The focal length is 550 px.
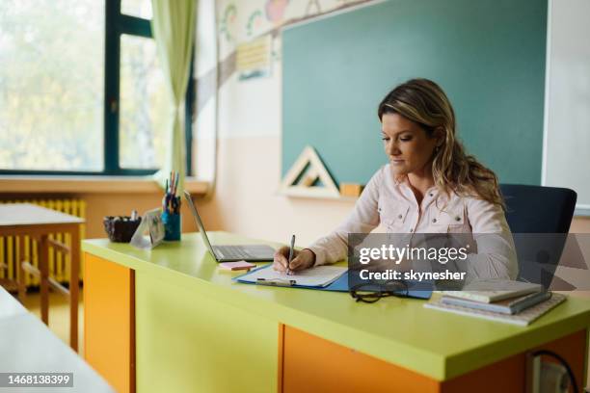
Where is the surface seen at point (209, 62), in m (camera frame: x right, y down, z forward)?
(-0.71, -1.11, 4.51)

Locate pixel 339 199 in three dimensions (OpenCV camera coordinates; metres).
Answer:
(0.28, 0.02, 3.36)

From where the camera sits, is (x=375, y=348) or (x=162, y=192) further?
(x=162, y=192)

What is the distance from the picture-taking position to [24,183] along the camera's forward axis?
3729 millimetres

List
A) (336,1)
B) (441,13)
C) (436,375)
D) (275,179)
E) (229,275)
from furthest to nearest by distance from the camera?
(275,179) > (336,1) > (441,13) > (229,275) > (436,375)

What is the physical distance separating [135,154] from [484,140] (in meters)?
2.89

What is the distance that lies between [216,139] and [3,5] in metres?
1.78

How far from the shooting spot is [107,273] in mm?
1810

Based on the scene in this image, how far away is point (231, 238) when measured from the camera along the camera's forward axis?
2045mm

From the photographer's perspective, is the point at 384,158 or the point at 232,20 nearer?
the point at 384,158

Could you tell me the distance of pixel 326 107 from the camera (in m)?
3.41

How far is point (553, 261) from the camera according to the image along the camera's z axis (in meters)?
1.77

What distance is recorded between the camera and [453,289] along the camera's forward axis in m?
1.21

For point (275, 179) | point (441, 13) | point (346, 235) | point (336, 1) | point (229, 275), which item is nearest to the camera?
point (229, 275)

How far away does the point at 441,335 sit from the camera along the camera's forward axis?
2.94 feet

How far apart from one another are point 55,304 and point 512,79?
3070 mm

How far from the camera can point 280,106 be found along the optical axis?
384cm

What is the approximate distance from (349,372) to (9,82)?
3783mm

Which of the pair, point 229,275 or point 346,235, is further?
point 346,235

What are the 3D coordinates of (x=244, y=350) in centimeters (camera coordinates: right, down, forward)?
(-12, 36, 126)

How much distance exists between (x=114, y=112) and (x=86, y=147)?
13.9 inches

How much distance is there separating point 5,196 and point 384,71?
107 inches

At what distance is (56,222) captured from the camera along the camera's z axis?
254cm
